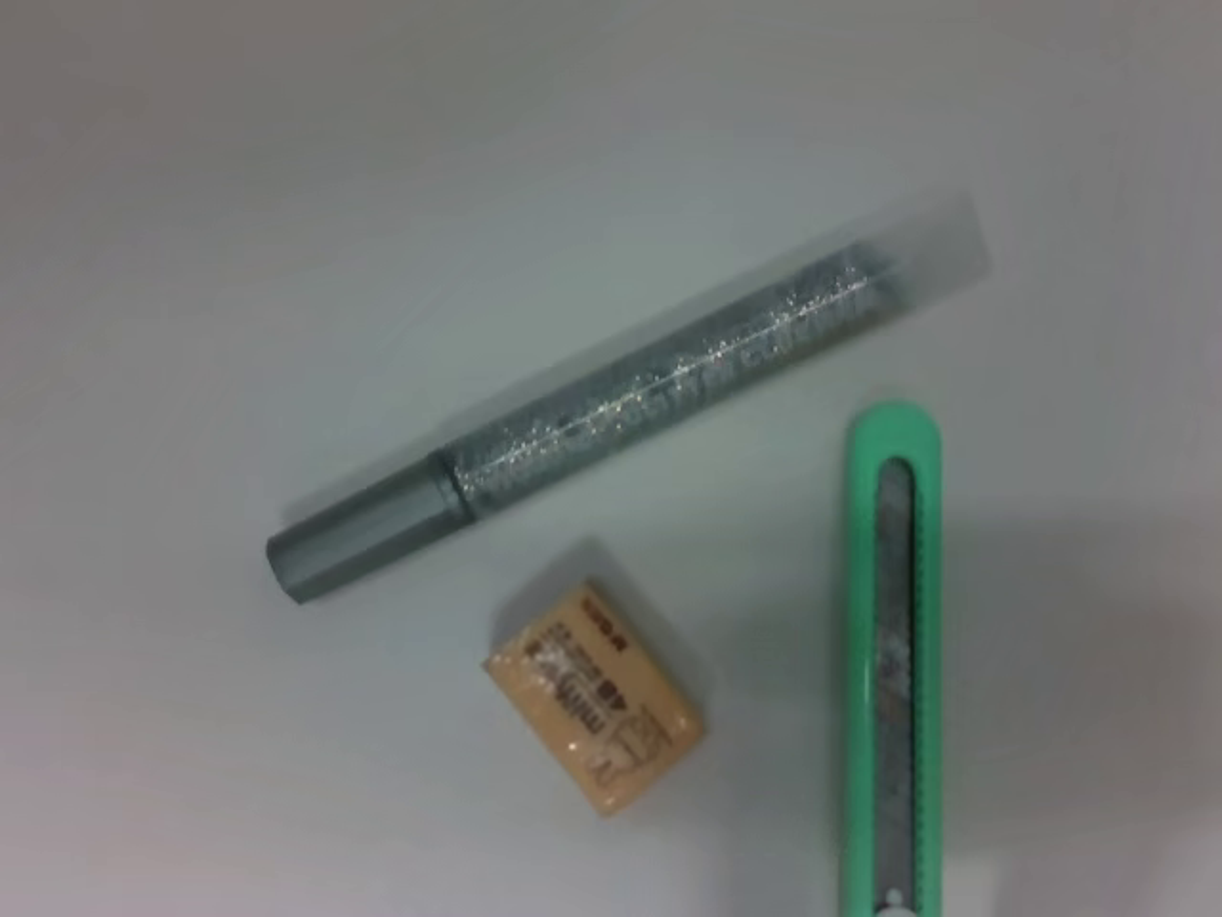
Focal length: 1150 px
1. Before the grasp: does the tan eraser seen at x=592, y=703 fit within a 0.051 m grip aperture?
yep
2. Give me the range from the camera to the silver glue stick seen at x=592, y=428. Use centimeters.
about 19.0 cm
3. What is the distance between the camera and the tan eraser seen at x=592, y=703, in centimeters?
about 18.4 cm
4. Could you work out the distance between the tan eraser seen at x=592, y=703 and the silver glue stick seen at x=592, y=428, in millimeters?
about 44 mm
